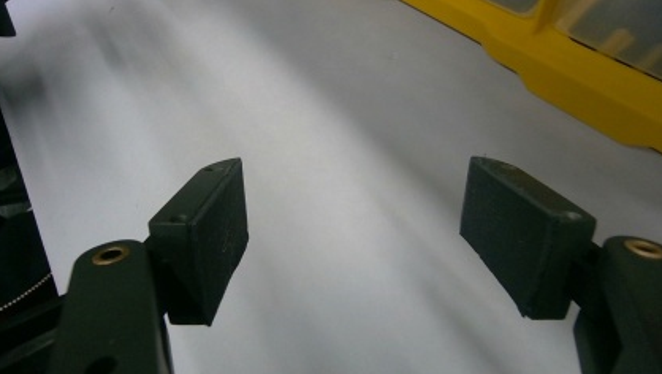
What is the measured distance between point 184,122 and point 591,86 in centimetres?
22.6

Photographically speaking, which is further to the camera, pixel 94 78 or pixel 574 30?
pixel 94 78

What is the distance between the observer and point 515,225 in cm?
8.3

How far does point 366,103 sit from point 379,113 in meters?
0.01

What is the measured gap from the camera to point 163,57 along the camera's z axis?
26.9 cm

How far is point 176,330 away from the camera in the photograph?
173 millimetres

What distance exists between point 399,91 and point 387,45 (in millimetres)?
36

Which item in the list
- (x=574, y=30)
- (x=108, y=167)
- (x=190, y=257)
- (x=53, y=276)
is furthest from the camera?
(x=108, y=167)

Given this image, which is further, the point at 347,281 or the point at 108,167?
the point at 108,167

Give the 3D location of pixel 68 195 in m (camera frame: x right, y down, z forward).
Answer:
(-0.183, 0.006, 0.237)

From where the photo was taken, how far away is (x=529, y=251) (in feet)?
0.26

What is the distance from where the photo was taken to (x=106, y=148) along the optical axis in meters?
0.25

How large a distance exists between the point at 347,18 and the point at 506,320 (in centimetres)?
19.6

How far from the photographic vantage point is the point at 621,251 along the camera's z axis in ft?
0.22

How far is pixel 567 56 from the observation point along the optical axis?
14.9 cm

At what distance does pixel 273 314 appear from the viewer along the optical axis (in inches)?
6.35

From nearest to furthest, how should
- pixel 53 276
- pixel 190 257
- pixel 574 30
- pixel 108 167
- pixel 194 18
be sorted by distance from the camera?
pixel 190 257 < pixel 574 30 < pixel 53 276 < pixel 108 167 < pixel 194 18

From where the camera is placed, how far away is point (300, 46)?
0.750ft

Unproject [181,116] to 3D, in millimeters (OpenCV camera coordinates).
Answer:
(-103, -49, 236)

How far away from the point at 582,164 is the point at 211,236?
0.15m

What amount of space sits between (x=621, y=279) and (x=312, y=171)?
14.3cm

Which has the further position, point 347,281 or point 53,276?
point 53,276

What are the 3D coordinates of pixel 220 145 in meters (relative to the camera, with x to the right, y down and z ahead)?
(-0.069, -0.026, 0.214)
